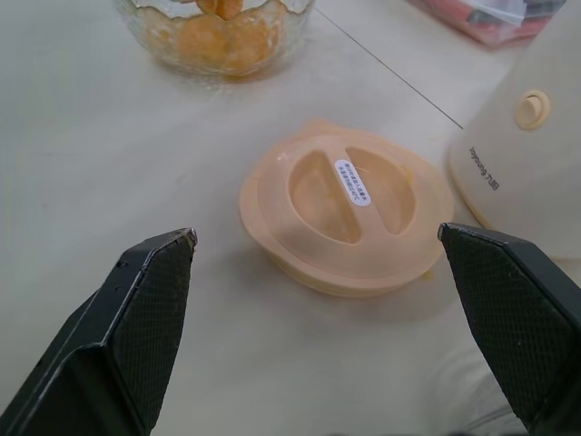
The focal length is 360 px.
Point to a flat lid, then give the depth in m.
(349,213), 0.22 metres
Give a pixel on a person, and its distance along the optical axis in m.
I don't see any person in this image.
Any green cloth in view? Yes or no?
No
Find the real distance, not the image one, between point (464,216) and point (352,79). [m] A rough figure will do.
0.18 metres
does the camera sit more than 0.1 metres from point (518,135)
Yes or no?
Yes
